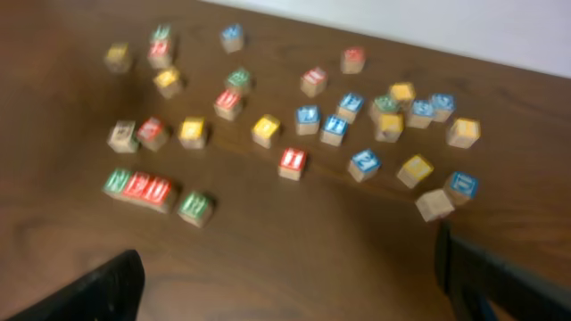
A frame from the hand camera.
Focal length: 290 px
### When passing the yellow-faced cube at <462, 136> over to the blue-faced cube at <308, 117>, does the object travel rightward in the photo?
no

### If a wiper moved rightward across the whole photo, which would it pass later, the yellow-faced cube at <462, 136> or the blue-faced cube at <308, 117>?
the yellow-faced cube

